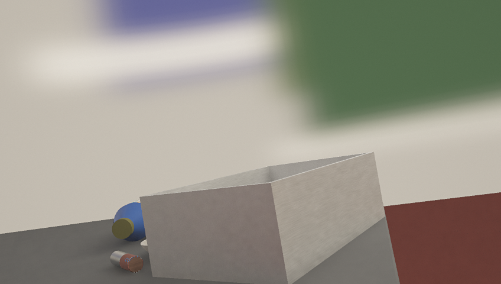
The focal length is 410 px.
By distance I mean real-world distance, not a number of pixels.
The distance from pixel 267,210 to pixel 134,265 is 0.21 m.
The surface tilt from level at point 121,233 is 90°.
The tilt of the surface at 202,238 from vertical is 0°.
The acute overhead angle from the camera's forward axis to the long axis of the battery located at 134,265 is 37°.
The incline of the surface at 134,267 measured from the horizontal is 90°.
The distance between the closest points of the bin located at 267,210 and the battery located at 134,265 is 0.04 m.
